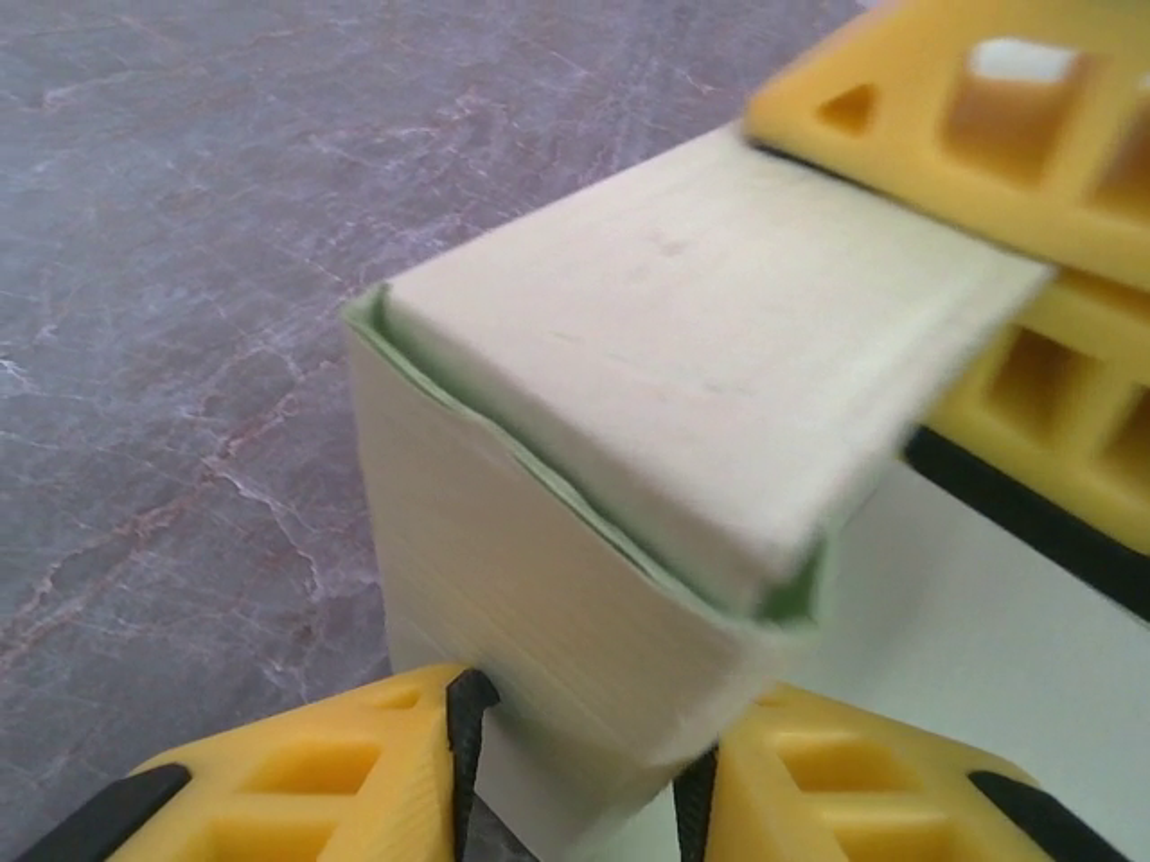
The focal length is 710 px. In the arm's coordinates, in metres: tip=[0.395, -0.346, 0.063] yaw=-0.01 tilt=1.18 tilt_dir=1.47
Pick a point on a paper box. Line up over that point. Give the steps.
Paper box: at (681, 378)
Going straight down, the gripper lands at: (575, 694)
Gap right in the image ~ -0.005 m (as if seen from straight overhead; perspective puts the point's pixel right of the landing spot)
Gap up in the image ~ 0.001 m
Image right, in the arm's axes = (cos(yaw), sin(yaw)) = (cos(-0.01), sin(-0.01)) = (1.000, -0.010)
Image up, in the arm's axes = (-sin(yaw), cos(yaw)) = (0.010, 1.000)
Move = gap right * image right + gap up * image up = -0.005 * (1.000, -0.010) + 0.001 * (0.010, 1.000) = (-0.005, 0.001) m
New position = tip + move = (0.395, -0.346) + (-0.005, 0.001) = (0.390, -0.345) m
Length of the move = sqrt((-0.005)**2 + 0.001**2) = 0.005 m
Already lined up (within 0.02 m)? 0.005 < 0.02, so yes
